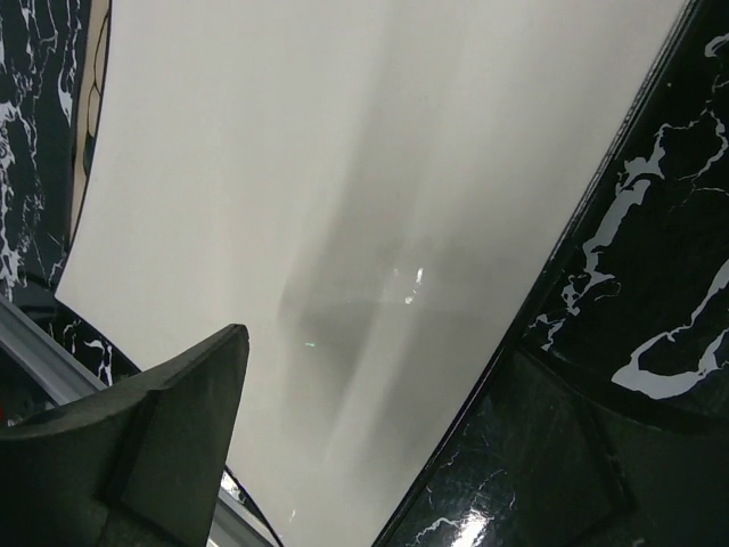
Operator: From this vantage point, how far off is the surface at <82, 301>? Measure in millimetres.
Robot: 312 millimetres.
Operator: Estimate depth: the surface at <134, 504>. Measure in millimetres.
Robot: 78 millimetres.
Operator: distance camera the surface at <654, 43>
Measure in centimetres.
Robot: 13.3 centimetres.
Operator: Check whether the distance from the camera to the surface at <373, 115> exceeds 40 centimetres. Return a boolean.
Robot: False
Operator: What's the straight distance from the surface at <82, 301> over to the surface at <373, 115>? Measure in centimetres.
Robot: 25.7 centimetres.
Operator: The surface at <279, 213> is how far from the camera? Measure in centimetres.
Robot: 20.8 centimetres.
